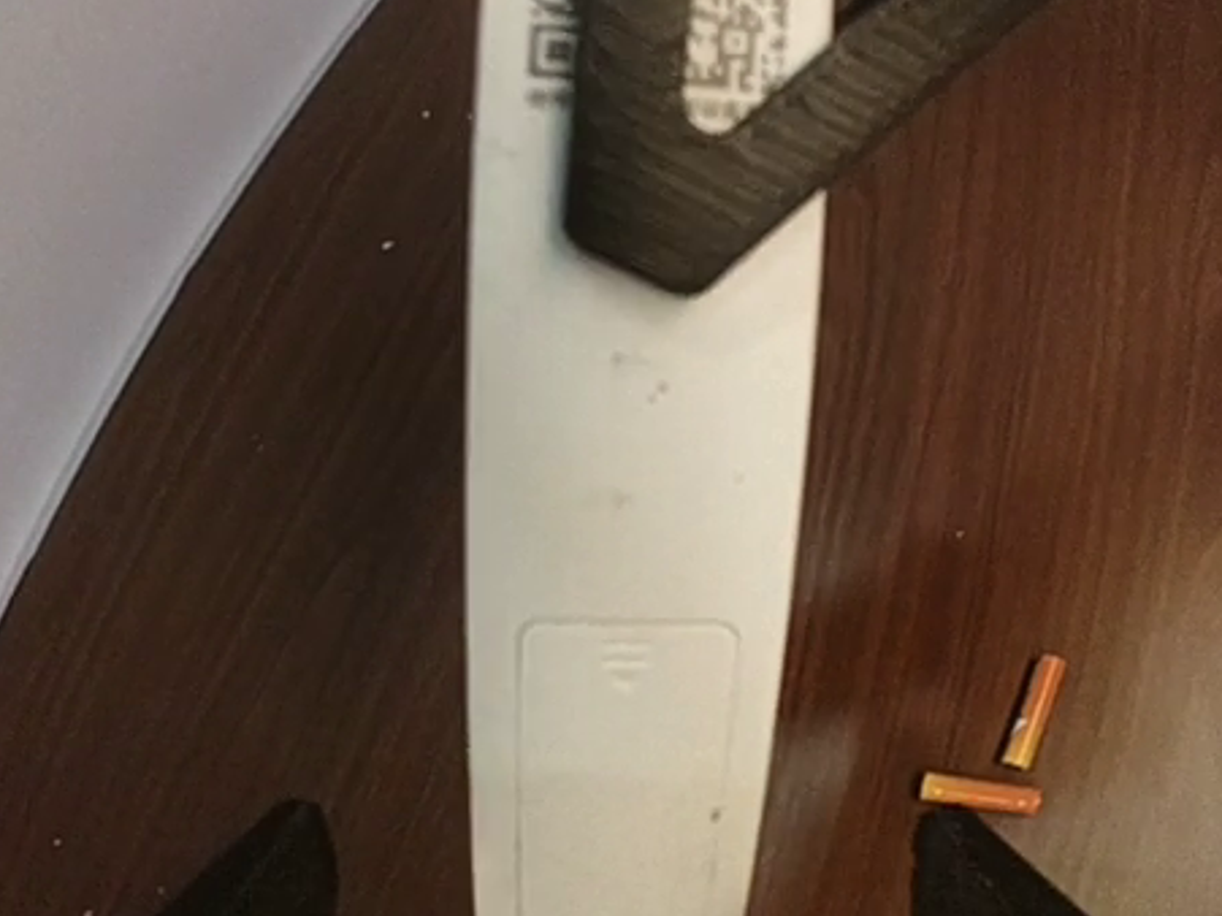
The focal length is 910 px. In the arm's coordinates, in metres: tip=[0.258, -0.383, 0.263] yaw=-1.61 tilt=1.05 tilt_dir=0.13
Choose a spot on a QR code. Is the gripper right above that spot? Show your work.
QR code: at (735, 52)
Where the gripper would land: (638, 863)
Offset right in the picture ≈ 0.026 m
Offset up in the picture ≈ 0.063 m
Picture right, in the arm's axes = (cos(yaw), sin(yaw)) = (cos(-1.61), sin(-1.61)) = (-0.039, -0.999)
Picture up, in the arm's axes = (-sin(yaw), cos(yaw)) = (0.999, -0.039)
Move = offset right · picture right + offset up · picture up = 0.026 · (-0.039, -0.999) + 0.063 · (0.999, -0.039) = (0.062, -0.028) m
New position = tip + move = (0.258, -0.383) + (0.062, -0.028) = (0.320, -0.411) m
Distance to move = √(0.062² + (-0.028)²) = 0.068 m
Lined up (within 0.02 m)? 0.068 ≥ 0.02, so no
